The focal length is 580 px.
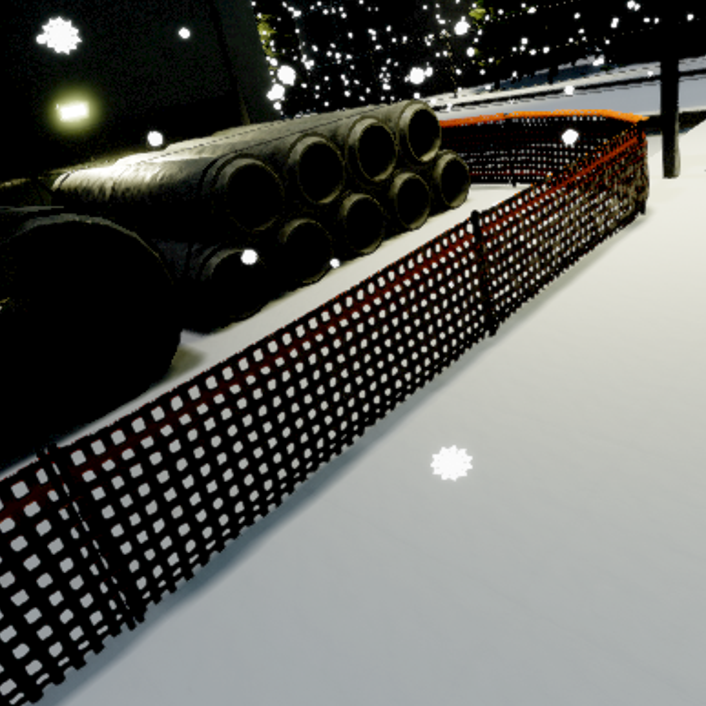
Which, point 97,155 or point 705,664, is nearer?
point 705,664

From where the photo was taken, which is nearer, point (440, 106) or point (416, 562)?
point (416, 562)

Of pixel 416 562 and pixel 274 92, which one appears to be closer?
pixel 416 562

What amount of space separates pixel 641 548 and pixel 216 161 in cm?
590

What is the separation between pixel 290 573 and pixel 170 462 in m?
0.86

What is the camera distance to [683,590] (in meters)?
2.56

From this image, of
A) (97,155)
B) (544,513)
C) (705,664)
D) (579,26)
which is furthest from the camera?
(579,26)

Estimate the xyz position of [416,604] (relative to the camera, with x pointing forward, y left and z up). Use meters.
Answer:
(2.84, -0.31, -1.17)

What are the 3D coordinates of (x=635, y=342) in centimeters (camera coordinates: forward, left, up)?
(437, -217, 10)

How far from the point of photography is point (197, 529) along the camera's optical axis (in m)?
3.27

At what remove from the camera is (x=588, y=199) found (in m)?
5.77

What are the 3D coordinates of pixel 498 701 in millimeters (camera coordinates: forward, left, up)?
(2364, -574, -1339)

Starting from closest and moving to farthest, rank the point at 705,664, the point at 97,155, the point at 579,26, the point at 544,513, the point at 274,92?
1. the point at 705,664
2. the point at 544,513
3. the point at 274,92
4. the point at 97,155
5. the point at 579,26

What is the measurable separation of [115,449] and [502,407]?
8.05 feet

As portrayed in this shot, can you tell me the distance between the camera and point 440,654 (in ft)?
8.52

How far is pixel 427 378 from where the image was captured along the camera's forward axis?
178 inches

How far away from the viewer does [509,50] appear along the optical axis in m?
26.6

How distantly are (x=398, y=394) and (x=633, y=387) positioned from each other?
1.66 meters

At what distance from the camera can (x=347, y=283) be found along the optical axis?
7.48 meters

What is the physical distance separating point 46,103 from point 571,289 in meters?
9.94

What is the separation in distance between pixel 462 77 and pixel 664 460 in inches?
1319

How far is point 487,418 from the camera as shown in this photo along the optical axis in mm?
3991

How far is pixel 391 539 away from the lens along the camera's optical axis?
3244 mm
